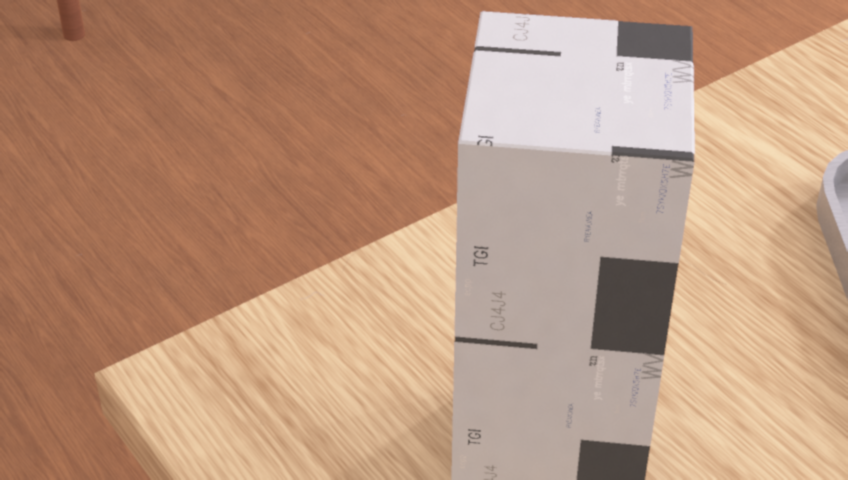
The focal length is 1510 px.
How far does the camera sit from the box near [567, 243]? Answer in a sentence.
Judging by eye, the box near [567, 243] is 47.9 centimeters from the camera.
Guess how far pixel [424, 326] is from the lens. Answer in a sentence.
The estimated depth of pixel [424, 326] from the camera is 66.3 centimeters.
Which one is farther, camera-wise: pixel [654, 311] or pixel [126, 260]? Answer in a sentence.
Out of pixel [654, 311] and pixel [126, 260], the one further from the camera is pixel [126, 260].
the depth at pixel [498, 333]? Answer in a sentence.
From the lens, pixel [498, 333] is about 51.0 centimeters away.
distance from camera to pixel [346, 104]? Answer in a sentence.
The camera is separated from pixel [346, 104] by 186.2 centimeters.
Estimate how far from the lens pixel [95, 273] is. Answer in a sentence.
From where the picture was taken, pixel [95, 273] is about 163.7 centimeters away.
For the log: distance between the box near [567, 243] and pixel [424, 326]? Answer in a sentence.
The Euclidean distance from the box near [567, 243] to pixel [424, 326] measures 19.3 centimeters.
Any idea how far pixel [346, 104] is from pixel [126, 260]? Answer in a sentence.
The segment joining pixel [346, 104] and pixel [126, 260] has a length of 36.4 centimeters.
